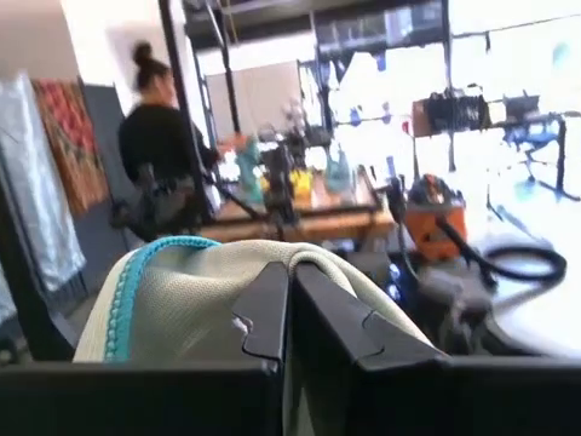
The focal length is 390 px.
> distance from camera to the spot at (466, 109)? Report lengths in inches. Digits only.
158.8
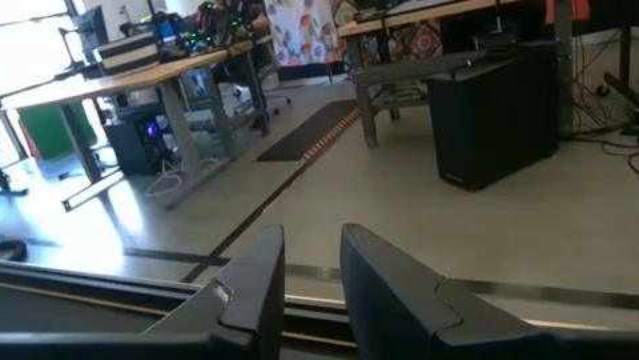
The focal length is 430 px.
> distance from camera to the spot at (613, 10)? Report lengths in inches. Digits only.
96.0
